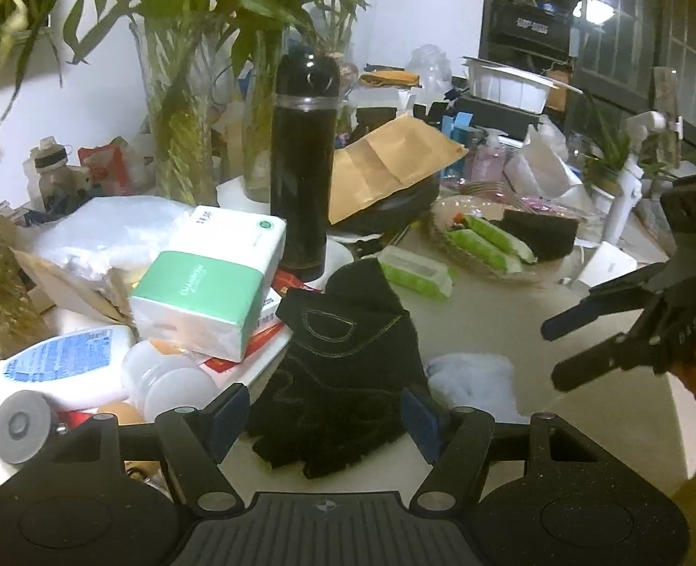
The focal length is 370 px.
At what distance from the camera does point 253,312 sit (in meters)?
0.273

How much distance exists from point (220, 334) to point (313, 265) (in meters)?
0.183

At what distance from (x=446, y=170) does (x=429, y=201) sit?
24.5 cm

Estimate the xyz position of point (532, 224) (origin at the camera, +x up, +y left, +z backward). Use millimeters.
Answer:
(89, -273, -497)

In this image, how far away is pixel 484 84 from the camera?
2.596 feet

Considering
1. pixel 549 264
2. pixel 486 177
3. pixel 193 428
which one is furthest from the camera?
pixel 486 177

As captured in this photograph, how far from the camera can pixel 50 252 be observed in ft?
0.879

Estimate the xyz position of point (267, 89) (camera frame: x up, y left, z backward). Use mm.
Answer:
(302, 119, -510)

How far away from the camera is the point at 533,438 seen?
7.8cm

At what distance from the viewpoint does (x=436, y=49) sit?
910 millimetres

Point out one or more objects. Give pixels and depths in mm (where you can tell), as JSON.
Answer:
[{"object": "black stitched glove", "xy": [343, 372], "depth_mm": 265}, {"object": "brown envelope", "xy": [389, 163], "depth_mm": 473}, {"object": "green-white tissue box", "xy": [213, 283], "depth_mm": 257}, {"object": "black flask", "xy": [304, 173], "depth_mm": 354}, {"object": "sock", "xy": [476, 385], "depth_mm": 250}, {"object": "white tray", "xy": [273, 358]}]

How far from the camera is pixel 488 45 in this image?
1.129 meters

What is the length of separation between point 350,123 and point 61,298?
0.583 m

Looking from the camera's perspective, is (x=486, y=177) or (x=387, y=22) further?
(x=387, y=22)

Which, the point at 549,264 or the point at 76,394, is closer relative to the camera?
the point at 76,394

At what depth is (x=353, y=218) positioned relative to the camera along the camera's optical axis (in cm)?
47.6

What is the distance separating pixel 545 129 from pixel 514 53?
1.445 ft

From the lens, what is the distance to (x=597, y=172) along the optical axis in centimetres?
136.1
